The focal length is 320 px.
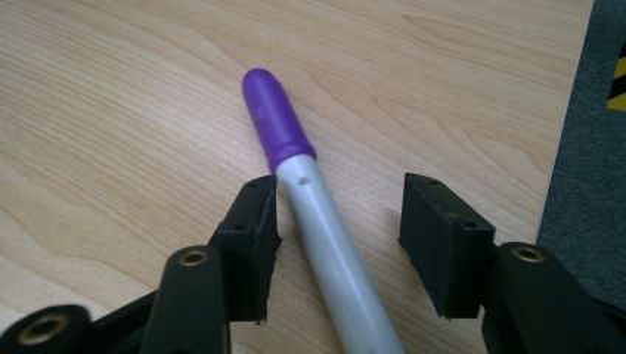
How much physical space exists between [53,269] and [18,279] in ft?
0.038

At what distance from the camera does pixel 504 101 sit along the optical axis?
0.441 feet

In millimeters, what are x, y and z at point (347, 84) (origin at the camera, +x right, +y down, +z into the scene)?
(16, -41, 142)

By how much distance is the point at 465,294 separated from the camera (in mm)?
69

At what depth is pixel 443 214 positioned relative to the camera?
0.070 metres

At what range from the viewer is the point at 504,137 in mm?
126

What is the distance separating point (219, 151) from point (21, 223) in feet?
0.251

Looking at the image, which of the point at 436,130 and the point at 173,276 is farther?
the point at 436,130

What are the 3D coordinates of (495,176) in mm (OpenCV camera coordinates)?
(68, 0, 119)

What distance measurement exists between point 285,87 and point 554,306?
0.396 feet

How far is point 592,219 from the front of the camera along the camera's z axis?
65.9cm

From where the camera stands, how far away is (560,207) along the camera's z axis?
67.3cm

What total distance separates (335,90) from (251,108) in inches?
1.78

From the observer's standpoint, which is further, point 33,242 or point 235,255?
point 33,242

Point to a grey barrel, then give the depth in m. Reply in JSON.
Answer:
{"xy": [331, 239], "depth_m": 0.084}

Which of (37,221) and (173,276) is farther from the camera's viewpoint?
(37,221)

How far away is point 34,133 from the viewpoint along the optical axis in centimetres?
13.7

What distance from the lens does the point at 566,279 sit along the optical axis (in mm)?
57
